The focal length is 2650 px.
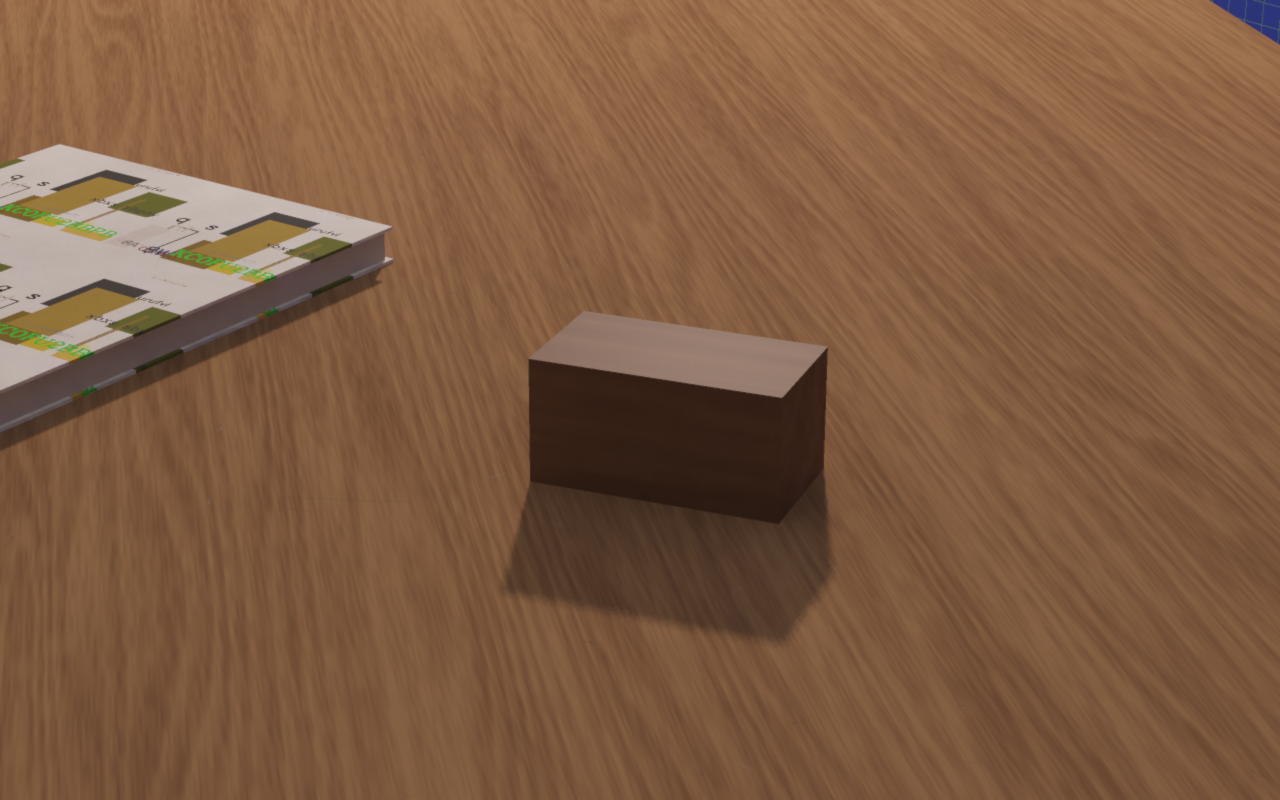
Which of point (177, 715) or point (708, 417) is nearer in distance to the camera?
point (177, 715)

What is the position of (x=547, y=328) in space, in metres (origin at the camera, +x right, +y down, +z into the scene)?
(-0.026, -0.020, 0.749)

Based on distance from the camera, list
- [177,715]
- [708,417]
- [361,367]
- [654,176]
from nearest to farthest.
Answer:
1. [177,715]
2. [708,417]
3. [361,367]
4. [654,176]

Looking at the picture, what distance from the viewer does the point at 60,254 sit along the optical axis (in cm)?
77.1

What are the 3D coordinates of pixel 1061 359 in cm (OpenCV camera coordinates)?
(11.6, -1.1, 72.9)

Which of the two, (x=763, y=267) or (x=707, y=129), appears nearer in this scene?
(x=763, y=267)

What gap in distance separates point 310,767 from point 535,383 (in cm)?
14.4

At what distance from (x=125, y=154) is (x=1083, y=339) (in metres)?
0.34

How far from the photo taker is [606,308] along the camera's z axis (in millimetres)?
764

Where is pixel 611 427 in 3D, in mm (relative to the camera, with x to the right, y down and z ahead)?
(-7, 7, 639)

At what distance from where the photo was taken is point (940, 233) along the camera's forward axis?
0.82 metres

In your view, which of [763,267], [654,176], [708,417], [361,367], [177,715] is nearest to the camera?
[177,715]

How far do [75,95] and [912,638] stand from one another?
1.614 feet

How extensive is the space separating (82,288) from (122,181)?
0.315 feet

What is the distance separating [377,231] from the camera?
2.594ft

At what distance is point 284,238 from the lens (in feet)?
2.57

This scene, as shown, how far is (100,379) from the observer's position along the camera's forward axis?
2.324 feet

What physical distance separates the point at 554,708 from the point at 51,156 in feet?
1.25

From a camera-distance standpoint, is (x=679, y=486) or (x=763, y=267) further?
(x=763, y=267)

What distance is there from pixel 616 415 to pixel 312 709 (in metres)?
0.12

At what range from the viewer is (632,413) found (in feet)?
2.08

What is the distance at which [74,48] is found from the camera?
1.02m

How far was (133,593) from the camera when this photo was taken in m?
0.60
